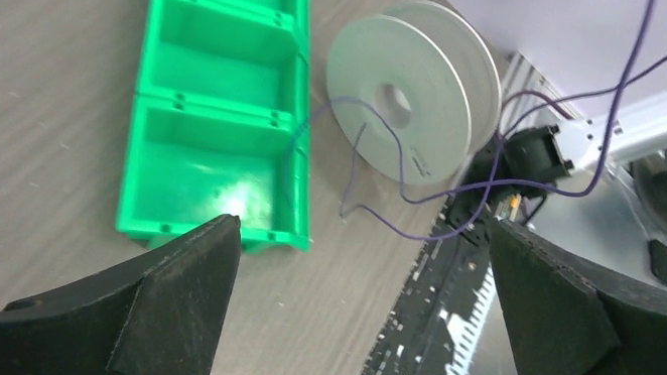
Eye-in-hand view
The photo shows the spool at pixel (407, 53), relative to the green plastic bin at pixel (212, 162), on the right.
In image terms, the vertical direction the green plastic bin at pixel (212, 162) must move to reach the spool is up.
